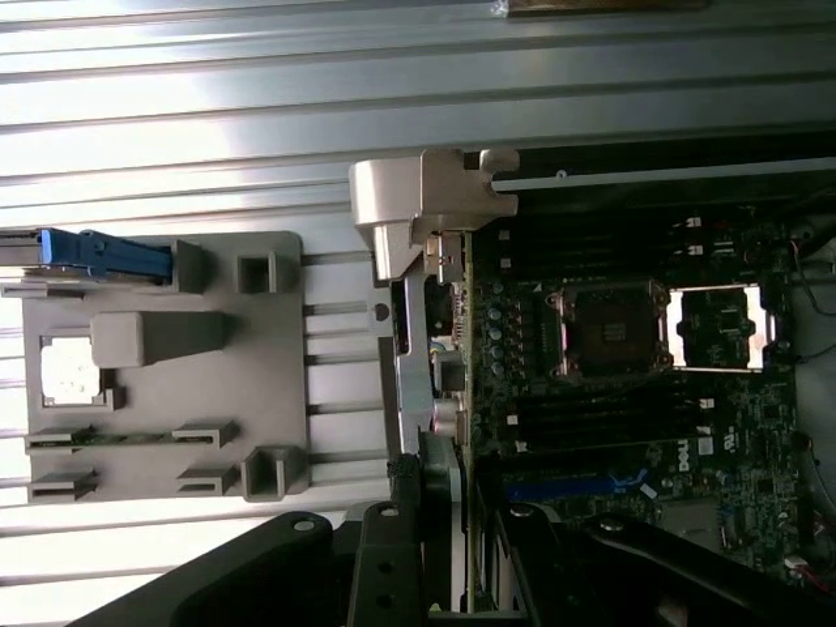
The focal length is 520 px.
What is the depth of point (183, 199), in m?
0.405
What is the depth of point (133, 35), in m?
0.401
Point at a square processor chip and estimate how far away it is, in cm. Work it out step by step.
Position in the image: (614, 329)
Opposite edges: (561, 334), (667, 326)
Apparent size = √((667 - 561)² + (334 - 326)²) = 106 px
Physical size ≈ 8.0 cm
Depth = focal length · physical size / apparent size = 520 · 8.0 / 106 = 39.2 cm
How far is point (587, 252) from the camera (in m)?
0.389
